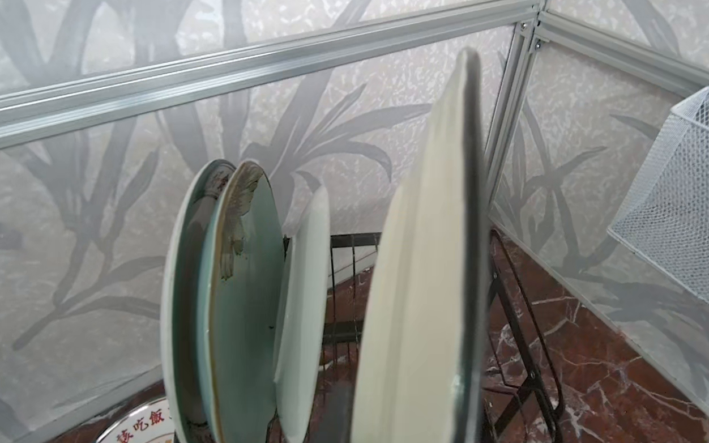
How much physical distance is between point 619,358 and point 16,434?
32.99 inches

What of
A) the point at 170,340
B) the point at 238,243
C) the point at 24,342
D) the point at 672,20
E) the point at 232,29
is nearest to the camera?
the point at 170,340

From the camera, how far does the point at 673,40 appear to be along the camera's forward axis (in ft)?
1.396

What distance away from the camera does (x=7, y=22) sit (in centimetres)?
30.6

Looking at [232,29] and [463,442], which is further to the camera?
[232,29]

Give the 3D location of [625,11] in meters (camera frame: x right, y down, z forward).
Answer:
(0.362, -0.262, 0.458)

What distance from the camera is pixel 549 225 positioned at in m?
0.704

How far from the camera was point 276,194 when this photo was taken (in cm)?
54.1

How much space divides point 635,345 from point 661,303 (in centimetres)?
7.4

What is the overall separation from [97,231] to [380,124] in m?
0.369

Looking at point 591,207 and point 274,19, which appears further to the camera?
point 591,207

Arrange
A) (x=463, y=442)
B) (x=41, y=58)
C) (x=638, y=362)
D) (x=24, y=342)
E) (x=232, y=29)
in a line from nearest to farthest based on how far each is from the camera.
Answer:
(x=463, y=442) < (x=41, y=58) < (x=232, y=29) < (x=24, y=342) < (x=638, y=362)

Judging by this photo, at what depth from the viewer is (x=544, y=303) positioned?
2.081 ft

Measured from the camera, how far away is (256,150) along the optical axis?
48.5 centimetres

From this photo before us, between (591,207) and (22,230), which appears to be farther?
(591,207)

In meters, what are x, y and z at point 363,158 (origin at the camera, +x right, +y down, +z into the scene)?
(0.016, -0.093, 0.586)

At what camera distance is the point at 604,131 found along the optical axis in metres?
0.543

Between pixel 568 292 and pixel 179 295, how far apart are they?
0.645m

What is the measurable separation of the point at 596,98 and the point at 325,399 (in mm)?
567

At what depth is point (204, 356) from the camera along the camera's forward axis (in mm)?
203

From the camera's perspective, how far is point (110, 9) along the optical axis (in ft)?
1.080

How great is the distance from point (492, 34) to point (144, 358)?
27.00 inches

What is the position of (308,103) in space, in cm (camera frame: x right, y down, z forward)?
(-5.6, -14.0, 48.1)
